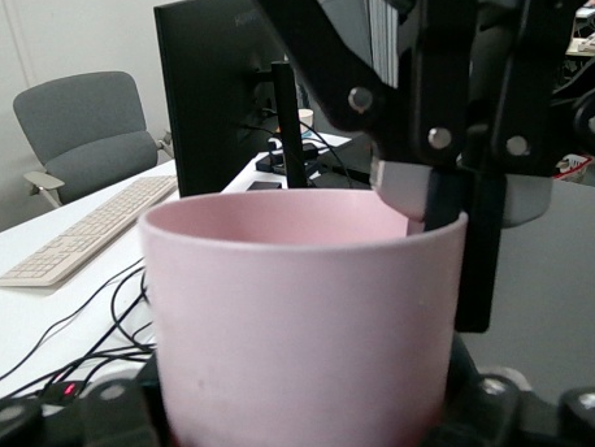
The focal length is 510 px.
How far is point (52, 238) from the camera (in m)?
1.044
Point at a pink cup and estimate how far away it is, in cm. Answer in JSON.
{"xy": [305, 315], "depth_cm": 9.4}
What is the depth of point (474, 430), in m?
0.091
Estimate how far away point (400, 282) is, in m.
0.098
